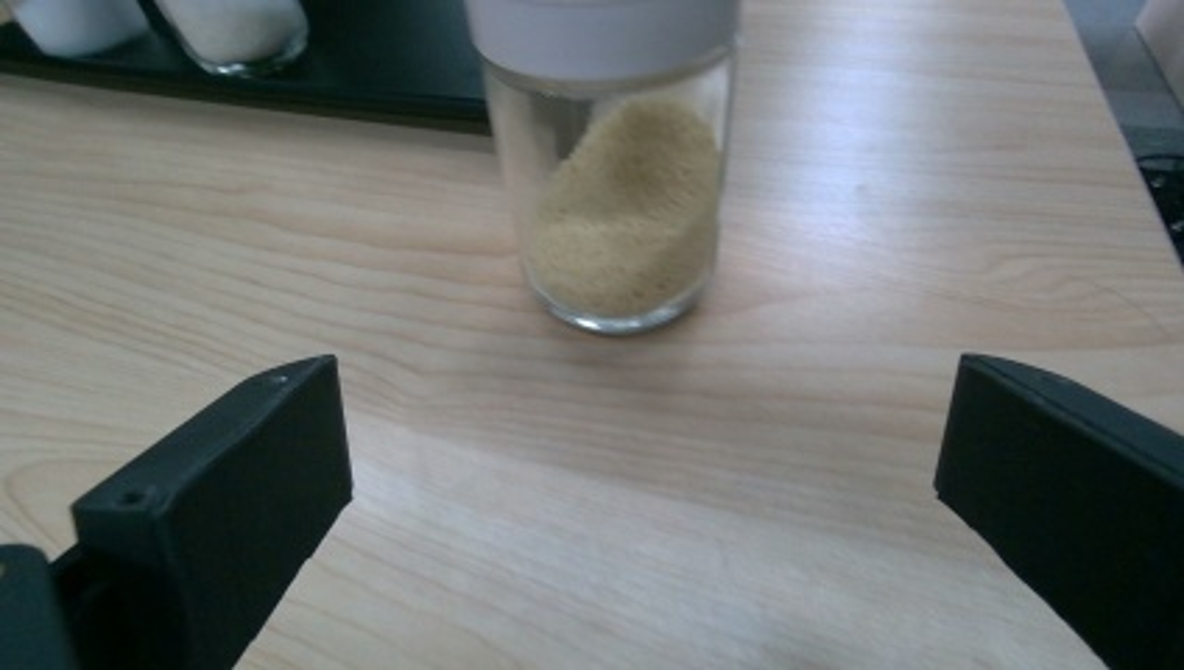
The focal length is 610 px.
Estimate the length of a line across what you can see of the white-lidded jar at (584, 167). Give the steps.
Actual span ≈ 5.4 cm
Endpoints: (504, 167), (721, 167)
Span in the image = 721 - 504 = 217 px
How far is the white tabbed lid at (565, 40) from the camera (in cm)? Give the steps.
Actual span ≈ 5.2 cm
Endpoints: (476, 40), (730, 40)
Span in the image = 730 - 476 = 254 px
Depth = focal length * actual span / span in the image = 610 * 5.2 / 254 = 12.5 cm
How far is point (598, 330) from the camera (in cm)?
17.8
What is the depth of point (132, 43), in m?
0.341
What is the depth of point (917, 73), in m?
0.277
